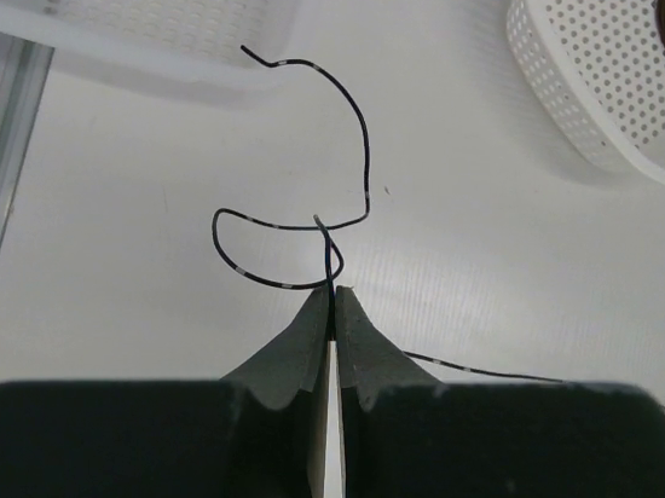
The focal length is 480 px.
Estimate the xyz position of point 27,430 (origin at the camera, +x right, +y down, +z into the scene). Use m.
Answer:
(-0.020, 0.012, 0.030)

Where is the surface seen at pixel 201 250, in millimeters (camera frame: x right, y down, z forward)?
(-112, 3, 389)

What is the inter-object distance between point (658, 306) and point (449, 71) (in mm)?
289

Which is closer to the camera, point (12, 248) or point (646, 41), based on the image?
point (12, 248)

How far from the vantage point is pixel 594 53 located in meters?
0.422

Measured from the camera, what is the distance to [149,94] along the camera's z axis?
0.387 m

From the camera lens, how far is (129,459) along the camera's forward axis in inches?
1.14

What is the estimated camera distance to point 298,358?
86mm

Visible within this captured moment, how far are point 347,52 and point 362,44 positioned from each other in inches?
0.60

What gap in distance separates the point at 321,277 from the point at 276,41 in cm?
20.6

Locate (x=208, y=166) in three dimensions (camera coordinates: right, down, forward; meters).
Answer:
(-0.106, -0.068, 0.390)

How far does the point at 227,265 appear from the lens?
0.391m

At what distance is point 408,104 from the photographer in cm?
40.9

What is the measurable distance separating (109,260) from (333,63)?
0.822 feet

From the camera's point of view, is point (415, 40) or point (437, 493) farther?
point (415, 40)

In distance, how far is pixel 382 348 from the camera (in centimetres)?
9.2

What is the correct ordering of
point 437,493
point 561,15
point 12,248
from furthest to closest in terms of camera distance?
point 561,15 > point 12,248 > point 437,493

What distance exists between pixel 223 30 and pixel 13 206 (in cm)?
22.6

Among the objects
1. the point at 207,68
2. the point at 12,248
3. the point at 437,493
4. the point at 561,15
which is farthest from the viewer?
the point at 561,15

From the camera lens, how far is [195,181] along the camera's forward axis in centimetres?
38.9

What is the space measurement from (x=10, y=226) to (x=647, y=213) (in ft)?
1.831

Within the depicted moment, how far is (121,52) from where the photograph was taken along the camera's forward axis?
0.285m
